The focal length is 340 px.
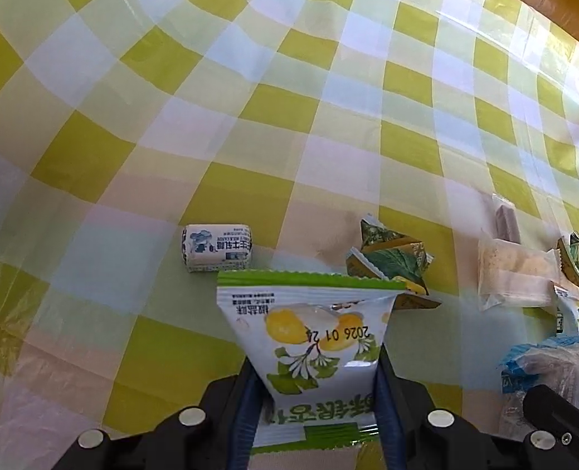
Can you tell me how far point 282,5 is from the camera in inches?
13.19

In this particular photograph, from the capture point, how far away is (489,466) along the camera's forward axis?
0.05 meters

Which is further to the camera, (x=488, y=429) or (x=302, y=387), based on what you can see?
(x=488, y=429)

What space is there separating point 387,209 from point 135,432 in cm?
19.4

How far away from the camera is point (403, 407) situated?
0.07 metres

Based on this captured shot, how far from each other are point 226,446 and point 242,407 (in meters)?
0.01

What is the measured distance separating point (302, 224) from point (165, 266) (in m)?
0.08

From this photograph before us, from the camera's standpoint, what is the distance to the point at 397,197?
0.23 meters

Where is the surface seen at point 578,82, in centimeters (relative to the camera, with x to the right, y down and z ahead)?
(44.2, -25.9, 35.5)

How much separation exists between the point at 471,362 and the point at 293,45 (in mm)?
328

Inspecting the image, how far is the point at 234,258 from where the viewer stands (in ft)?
0.54

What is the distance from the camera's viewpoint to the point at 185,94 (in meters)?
0.25

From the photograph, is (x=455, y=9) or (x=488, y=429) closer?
(x=488, y=429)

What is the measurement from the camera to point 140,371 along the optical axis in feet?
0.44

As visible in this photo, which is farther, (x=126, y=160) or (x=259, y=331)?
(x=126, y=160)

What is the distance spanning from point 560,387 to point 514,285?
79 mm

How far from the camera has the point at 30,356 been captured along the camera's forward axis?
0.12 m

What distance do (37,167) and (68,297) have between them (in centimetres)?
9.4

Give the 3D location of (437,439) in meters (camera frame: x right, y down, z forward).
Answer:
(0.033, 0.045, 0.062)

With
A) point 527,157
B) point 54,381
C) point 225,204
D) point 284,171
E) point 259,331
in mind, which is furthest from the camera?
point 527,157

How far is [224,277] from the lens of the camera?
9.3 centimetres

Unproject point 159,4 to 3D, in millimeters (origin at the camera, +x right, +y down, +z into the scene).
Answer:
(-119, -207, 239)

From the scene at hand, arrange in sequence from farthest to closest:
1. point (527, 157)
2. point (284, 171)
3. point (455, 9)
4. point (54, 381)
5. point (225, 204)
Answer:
point (455, 9), point (527, 157), point (284, 171), point (225, 204), point (54, 381)
